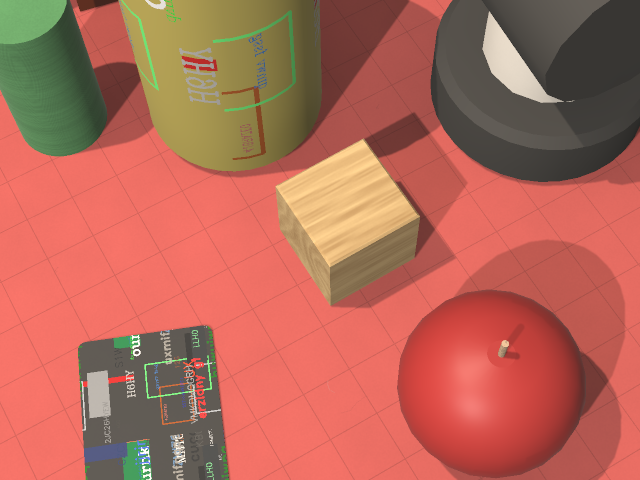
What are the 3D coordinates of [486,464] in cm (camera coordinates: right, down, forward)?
(5.8, 7.8, 40.5)

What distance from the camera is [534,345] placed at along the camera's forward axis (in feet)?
1.315

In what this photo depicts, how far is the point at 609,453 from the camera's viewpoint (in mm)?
446

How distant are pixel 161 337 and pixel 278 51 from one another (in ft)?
0.411

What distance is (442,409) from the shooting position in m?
0.400

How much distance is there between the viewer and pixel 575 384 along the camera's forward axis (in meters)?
0.405

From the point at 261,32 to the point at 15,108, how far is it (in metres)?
0.124

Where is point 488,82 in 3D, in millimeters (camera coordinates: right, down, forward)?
(69, -64, 477)

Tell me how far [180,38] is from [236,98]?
0.136ft

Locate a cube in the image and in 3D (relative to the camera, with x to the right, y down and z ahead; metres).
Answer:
[347,221], at (0.010, -0.007, 0.445)

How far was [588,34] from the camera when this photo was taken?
1.316 ft

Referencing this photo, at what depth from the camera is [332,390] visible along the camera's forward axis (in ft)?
1.505

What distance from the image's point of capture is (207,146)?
1.567 feet

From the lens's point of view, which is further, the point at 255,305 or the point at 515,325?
the point at 255,305

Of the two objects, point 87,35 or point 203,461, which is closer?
point 203,461

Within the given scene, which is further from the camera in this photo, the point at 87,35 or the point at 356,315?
the point at 87,35

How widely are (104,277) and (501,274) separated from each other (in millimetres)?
163

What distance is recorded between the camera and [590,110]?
47.1 centimetres
